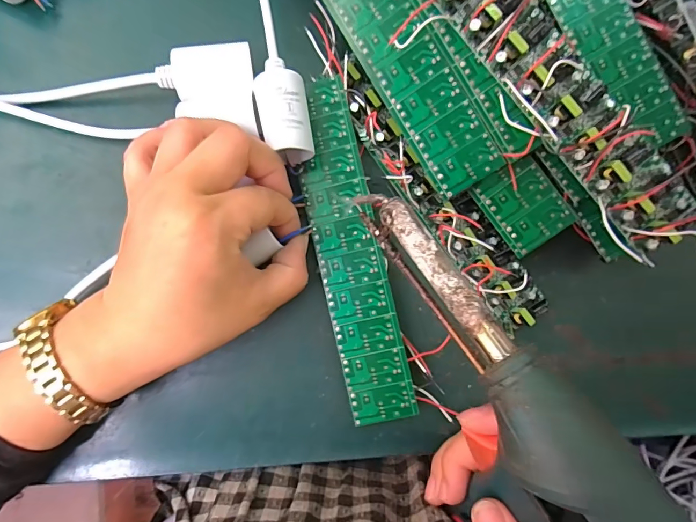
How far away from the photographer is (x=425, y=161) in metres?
0.231

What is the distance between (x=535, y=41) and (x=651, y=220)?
11.1 cm

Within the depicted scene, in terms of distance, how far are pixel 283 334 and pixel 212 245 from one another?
0.093 meters

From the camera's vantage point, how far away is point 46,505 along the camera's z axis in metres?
0.694

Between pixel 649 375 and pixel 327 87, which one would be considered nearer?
pixel 327 87

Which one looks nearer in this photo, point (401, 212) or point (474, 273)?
point (401, 212)

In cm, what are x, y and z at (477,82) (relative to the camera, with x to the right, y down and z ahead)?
(6.8, -9.4, 21.9)

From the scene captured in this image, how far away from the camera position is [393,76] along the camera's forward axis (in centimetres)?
22.8

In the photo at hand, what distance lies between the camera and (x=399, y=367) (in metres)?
0.233

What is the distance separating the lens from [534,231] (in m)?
0.238

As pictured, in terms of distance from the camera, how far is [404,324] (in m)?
0.248

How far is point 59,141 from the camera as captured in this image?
9.37 inches

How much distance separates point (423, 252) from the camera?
17.3cm

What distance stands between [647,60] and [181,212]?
0.843 ft

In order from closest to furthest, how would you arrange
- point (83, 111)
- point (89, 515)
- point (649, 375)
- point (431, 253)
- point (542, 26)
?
point (431, 253)
point (542, 26)
point (83, 111)
point (649, 375)
point (89, 515)

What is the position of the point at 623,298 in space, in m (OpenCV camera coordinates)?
(0.182, 0.025, 0.269)

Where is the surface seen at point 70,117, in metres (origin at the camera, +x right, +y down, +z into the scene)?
(-0.160, -0.082, 0.234)

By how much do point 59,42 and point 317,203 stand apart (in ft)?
0.597

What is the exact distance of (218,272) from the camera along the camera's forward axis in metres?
0.175

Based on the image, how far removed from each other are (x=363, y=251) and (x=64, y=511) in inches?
34.15

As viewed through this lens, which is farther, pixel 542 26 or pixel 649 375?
pixel 649 375

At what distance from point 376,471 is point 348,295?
12.5cm

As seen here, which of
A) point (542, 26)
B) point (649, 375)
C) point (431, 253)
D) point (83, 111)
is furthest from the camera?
point (649, 375)
